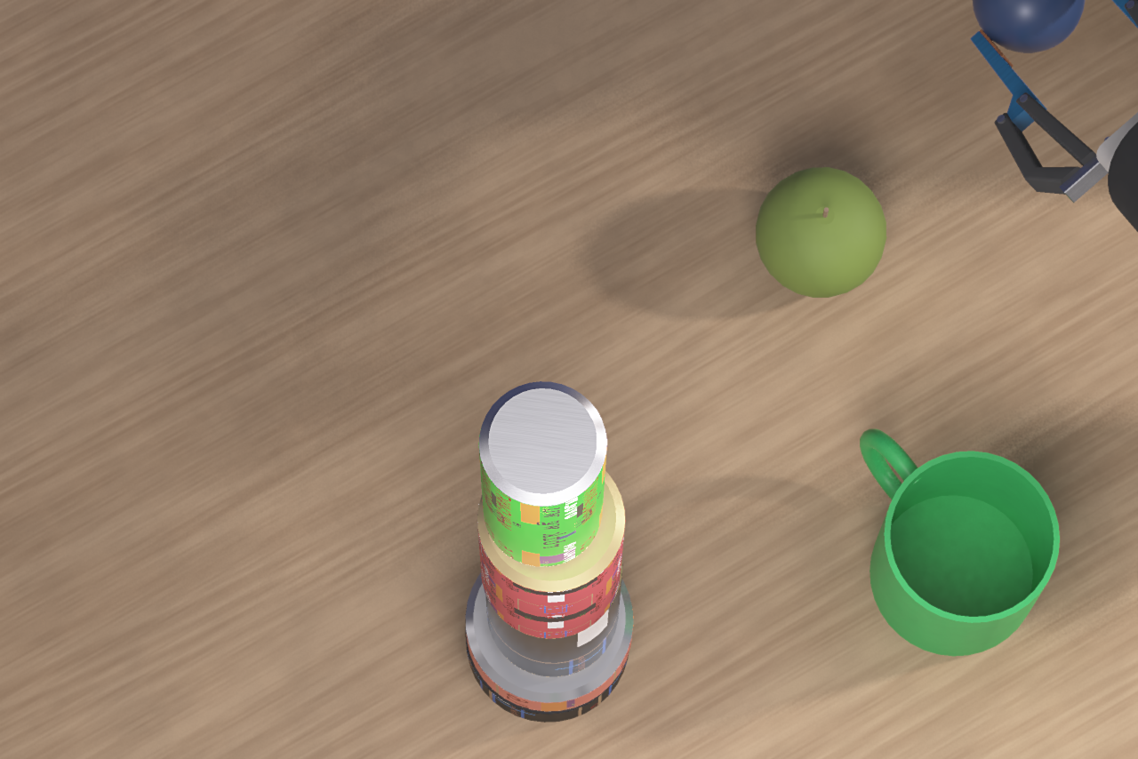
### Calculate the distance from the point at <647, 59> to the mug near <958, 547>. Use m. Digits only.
0.32

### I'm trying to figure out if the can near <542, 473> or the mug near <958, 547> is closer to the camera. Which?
can

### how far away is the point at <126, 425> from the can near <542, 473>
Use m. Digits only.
0.52

